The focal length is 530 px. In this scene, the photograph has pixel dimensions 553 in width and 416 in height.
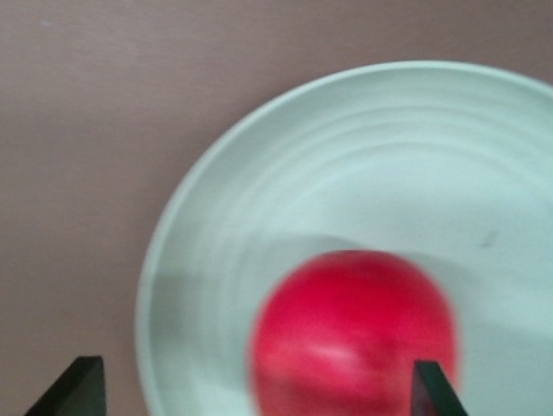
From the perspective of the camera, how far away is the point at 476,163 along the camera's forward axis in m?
0.211

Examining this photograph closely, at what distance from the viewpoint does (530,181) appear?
20.7 cm

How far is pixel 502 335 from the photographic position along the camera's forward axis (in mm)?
219

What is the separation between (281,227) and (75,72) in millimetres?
122

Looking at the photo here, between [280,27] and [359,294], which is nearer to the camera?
[359,294]

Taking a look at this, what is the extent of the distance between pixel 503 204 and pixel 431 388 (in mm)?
109

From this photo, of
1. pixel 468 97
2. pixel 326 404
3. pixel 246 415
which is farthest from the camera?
pixel 246 415

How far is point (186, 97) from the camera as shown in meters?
0.238

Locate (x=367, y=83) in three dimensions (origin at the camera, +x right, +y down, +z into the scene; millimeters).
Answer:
(36, -49, 204)

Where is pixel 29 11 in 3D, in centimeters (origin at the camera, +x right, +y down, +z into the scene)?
(-11.7, -9.3, 24.8)

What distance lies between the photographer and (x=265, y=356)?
18.6 cm

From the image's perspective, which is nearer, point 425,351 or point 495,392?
point 425,351

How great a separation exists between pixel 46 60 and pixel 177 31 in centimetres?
6.6

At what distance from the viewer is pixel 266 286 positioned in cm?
23.7

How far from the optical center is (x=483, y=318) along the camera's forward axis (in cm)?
22.0

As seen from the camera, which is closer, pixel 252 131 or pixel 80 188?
pixel 252 131

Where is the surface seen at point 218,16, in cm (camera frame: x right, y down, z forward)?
(-2.6, -8.5, 23.1)

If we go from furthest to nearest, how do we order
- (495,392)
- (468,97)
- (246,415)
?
(246,415) → (495,392) → (468,97)

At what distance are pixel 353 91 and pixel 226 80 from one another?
60 mm

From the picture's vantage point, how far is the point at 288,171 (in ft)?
0.739

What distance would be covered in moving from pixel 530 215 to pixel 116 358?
0.201 meters

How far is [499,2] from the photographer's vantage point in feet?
0.678

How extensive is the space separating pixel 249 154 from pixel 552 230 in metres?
0.128
